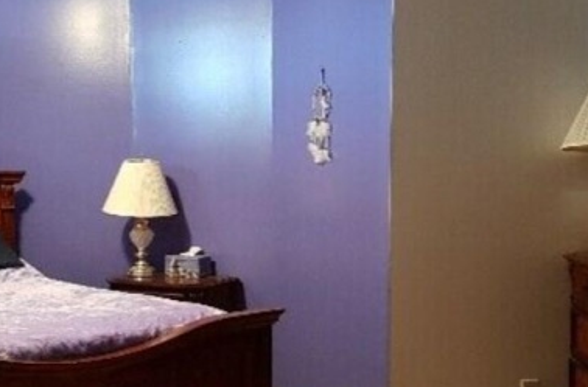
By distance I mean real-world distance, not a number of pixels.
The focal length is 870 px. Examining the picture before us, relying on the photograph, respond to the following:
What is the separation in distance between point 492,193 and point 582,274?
1.49 feet

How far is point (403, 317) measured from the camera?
3.42 meters

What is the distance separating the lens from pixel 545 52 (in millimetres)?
3370

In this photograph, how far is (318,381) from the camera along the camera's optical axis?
4129 millimetres

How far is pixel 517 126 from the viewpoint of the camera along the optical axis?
133 inches

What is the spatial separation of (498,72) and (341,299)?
1.24m

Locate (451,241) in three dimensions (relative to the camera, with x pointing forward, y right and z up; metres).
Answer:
(3.40, 0.61, -0.19)

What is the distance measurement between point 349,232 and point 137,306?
1.07 meters

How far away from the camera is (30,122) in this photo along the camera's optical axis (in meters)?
4.77

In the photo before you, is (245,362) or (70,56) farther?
(70,56)

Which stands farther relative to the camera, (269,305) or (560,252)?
(269,305)

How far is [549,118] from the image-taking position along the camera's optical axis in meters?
3.38

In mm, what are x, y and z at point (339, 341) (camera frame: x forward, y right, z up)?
(3975, 206, -677)

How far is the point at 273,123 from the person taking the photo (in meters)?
4.38

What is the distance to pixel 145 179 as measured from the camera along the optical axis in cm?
450

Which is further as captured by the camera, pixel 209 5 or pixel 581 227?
pixel 209 5

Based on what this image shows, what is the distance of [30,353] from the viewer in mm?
2569

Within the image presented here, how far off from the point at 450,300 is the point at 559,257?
17.3 inches

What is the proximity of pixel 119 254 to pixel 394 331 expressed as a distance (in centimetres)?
203

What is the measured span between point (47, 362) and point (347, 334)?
1.69 meters

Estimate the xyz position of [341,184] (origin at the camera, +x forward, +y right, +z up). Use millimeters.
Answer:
(3938, 209, 40)
